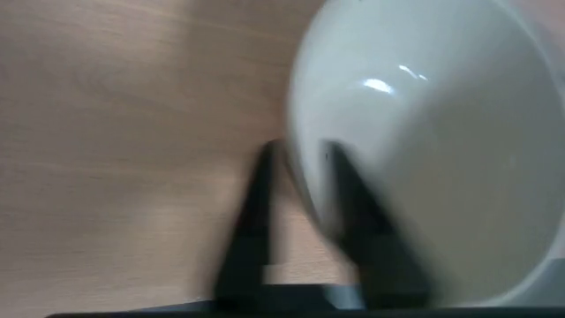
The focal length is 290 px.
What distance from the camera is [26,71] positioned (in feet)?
0.436

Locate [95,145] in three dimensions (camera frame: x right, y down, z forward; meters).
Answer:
(-0.090, -0.009, 0.140)

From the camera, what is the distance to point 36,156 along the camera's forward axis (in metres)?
0.132

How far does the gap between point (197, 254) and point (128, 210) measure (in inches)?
1.62

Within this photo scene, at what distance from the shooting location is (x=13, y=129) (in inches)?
5.11

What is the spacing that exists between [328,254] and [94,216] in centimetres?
12.8

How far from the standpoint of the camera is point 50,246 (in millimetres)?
132

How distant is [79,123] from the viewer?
138 millimetres

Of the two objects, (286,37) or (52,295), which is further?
(286,37)

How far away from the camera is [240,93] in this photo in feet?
0.543

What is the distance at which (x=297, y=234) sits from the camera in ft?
0.553

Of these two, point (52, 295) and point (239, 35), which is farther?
point (239, 35)

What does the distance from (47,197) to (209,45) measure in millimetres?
110

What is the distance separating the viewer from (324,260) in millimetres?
174

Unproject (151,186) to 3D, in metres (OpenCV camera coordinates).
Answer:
(-0.065, 0.012, 0.146)

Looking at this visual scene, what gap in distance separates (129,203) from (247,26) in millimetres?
117

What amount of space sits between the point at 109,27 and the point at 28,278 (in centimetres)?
12.4

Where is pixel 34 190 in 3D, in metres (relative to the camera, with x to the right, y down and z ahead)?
(-0.112, 0.012, 0.131)

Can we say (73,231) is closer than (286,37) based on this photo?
Yes

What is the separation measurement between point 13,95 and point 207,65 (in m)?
0.089

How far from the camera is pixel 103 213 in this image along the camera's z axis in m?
0.139
